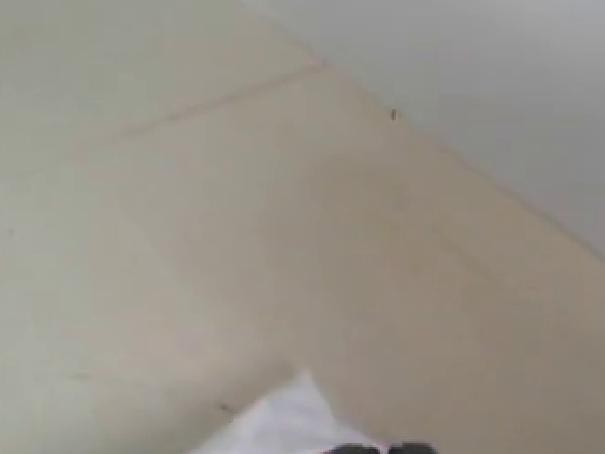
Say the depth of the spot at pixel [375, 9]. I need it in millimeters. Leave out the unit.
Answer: 884
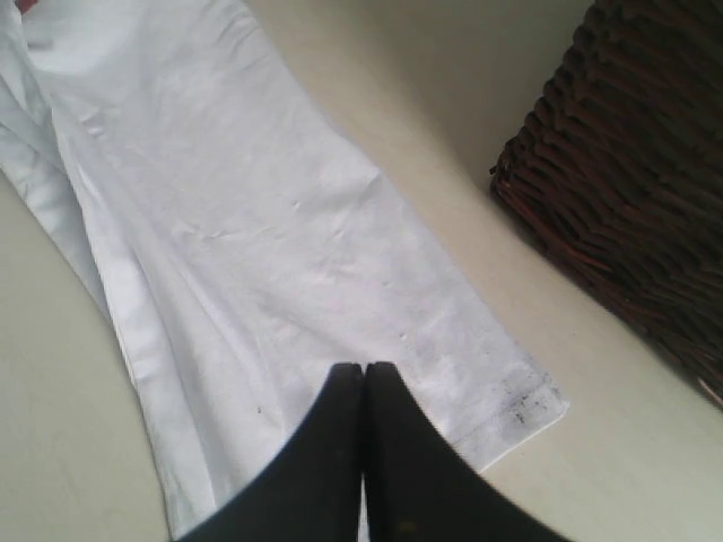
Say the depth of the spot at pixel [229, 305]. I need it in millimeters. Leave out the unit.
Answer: 328
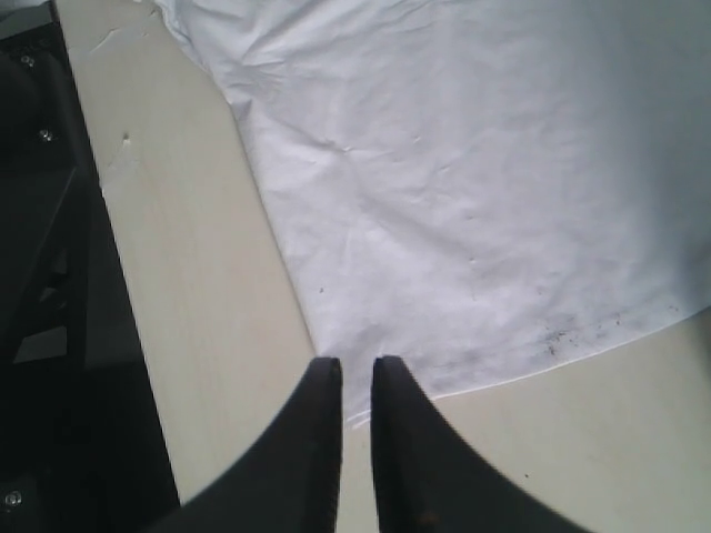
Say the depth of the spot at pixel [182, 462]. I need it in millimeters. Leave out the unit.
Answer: 361
